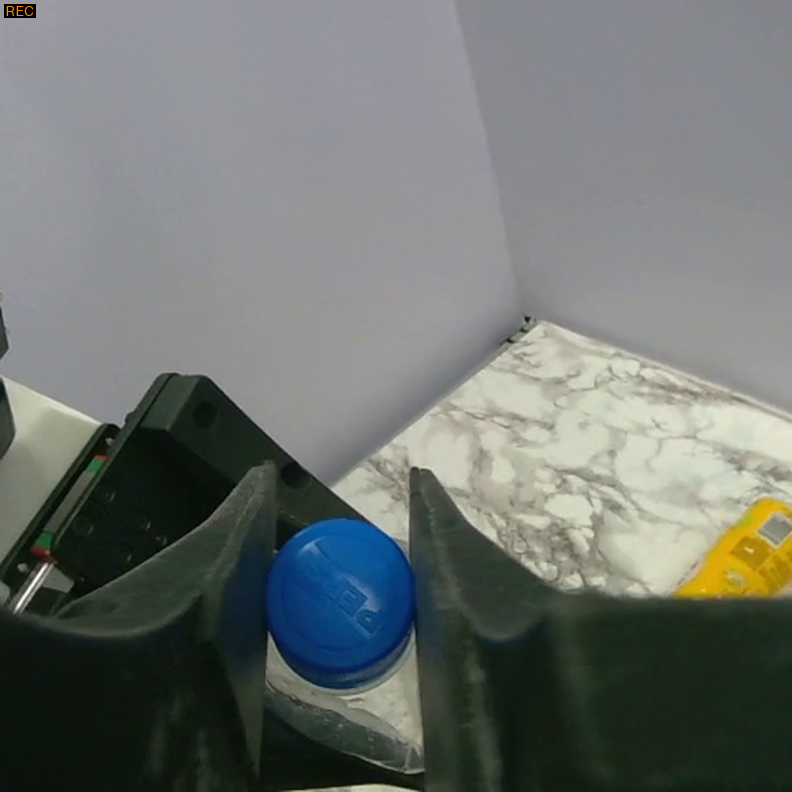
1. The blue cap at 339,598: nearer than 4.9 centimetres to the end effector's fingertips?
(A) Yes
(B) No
A
